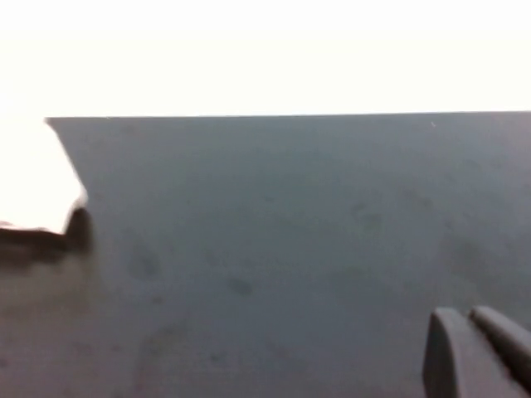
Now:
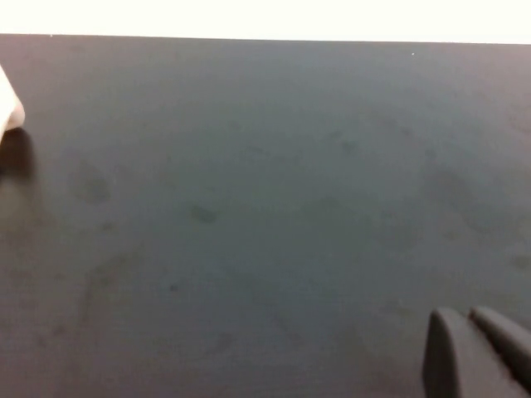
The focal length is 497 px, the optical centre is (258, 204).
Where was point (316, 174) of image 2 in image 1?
[342, 246]
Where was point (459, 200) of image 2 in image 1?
[476, 271]
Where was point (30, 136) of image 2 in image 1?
[90, 215]
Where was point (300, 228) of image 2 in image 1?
[328, 300]
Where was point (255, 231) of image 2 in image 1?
[286, 303]
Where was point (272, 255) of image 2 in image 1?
[302, 327]
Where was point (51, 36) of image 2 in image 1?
[105, 118]
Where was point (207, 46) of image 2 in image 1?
[242, 122]
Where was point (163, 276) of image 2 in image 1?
[205, 347]
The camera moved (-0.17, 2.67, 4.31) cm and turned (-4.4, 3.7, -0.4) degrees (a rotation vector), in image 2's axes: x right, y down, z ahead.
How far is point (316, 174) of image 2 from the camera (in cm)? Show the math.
Same point in image 1: (342, 246)
Lens distortion: small
Corrected for the turn = (342, 246) rotated by (4.4, -3.7, 0.4) degrees = (309, 208)
Shift in y = 208 − 174 = 34 px
Pixels from centre = 208 − 204 = 4 px
Depth = (focal length × move down − pixels from centre × move ahead) / shift = (497 × 2.67 − 4 × 4.31) / 34 = (1326.99 − 17.24) / 34 = 1309.75 / 34 = 38.5 cm
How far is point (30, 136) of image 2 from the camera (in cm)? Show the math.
Same point in image 1: (90, 215)
Lens distortion: small
Corrected for the turn = (90, 215) rotated by (4.4, -3.7, 0.4) degrees = (53, 175)
Shift in y = 175 − 136 = 39 px
Pixels from centre = 175 − 204 = -29 px
Depth = (focal length × move down − pixels from centre × move ahead) / shift = (497 × 2.67 − (-29) × 4.31) / 39 = (1326.99 − (-124.99)) / 39 = 1451.98 / 39 = 37.2 cm
